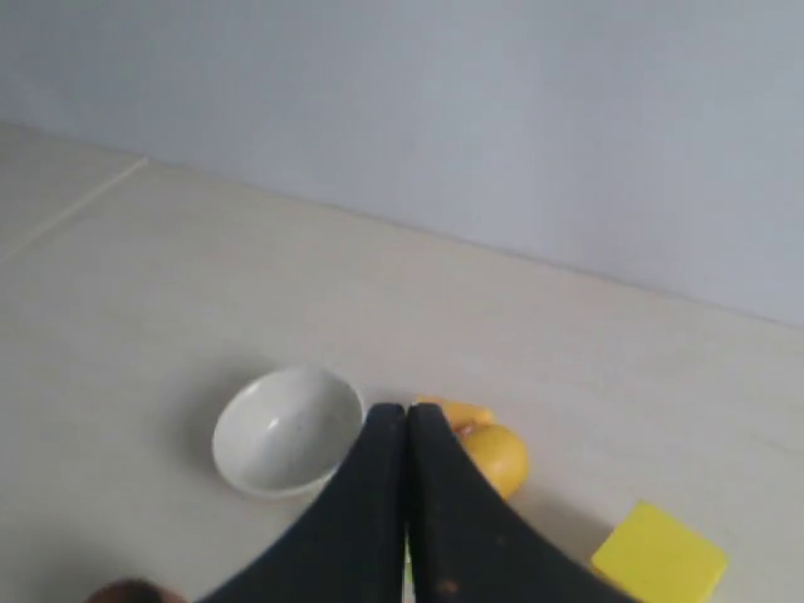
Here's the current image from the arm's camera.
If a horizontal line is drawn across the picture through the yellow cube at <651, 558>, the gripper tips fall above it.
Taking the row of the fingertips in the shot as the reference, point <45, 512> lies below it.
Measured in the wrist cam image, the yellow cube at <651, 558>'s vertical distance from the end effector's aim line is 0.23 m down.
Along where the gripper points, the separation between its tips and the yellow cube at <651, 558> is 0.20 m.
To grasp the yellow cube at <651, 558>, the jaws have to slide right.
